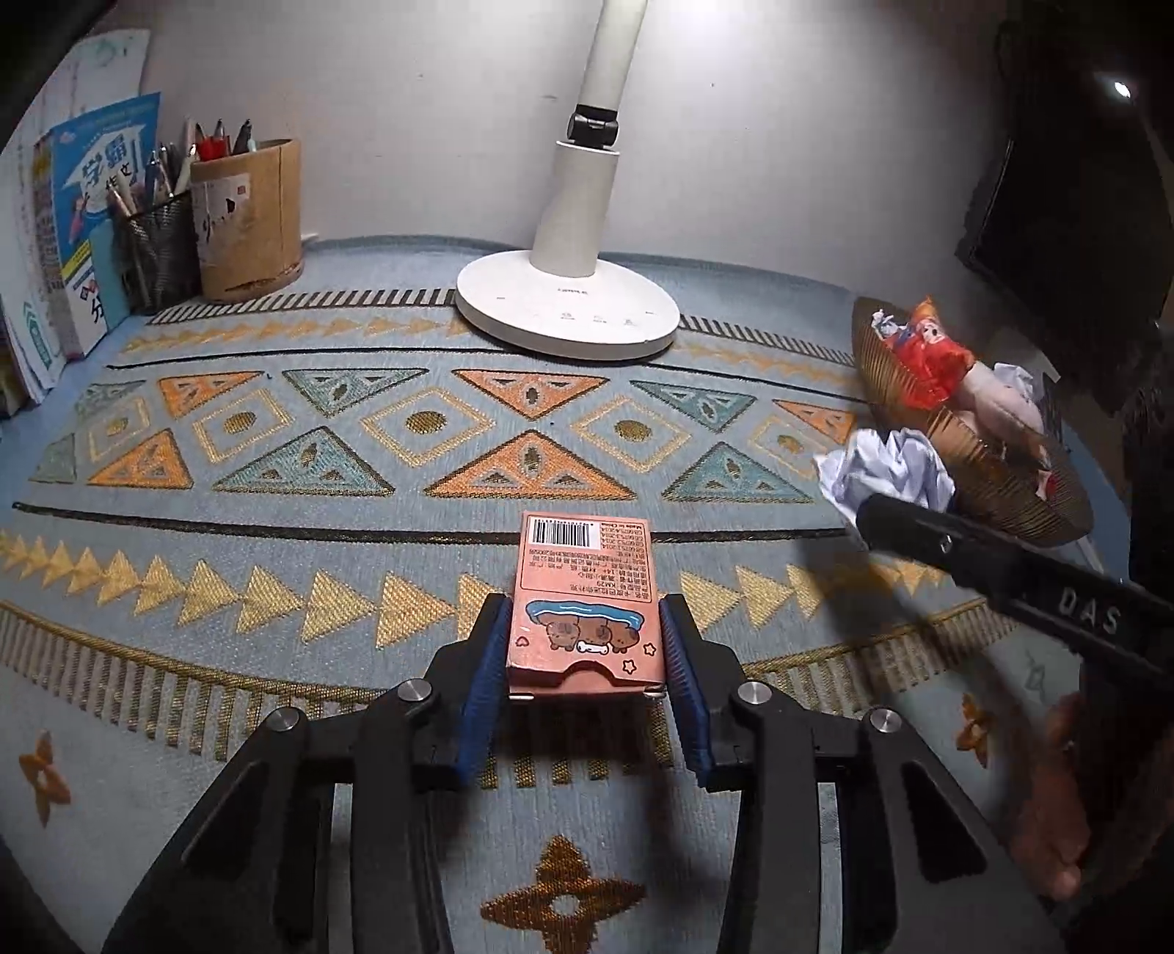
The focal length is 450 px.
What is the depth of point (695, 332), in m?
0.321
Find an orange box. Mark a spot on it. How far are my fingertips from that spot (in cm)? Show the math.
Where the fingertips would meet: pixel (581, 607), depth ≈ 13.1 cm
Orange box: pixel (585, 634), depth ≈ 10.7 cm
Ahead = object depth − fingertip depth = 10.7 − 13.1 = -2.4 cm
Right of the fingertips ≈ 0.1 cm
Down from the fingertips ≈ 0.1 cm
Total distance = √(ahead² + right² + down²) = √((-2.4)² + 0.1² + 0.1²) = 2.4 cm
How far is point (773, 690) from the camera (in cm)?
7.7
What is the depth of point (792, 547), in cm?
19.0
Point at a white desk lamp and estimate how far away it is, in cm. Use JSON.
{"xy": [552, 299], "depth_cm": 27.4}
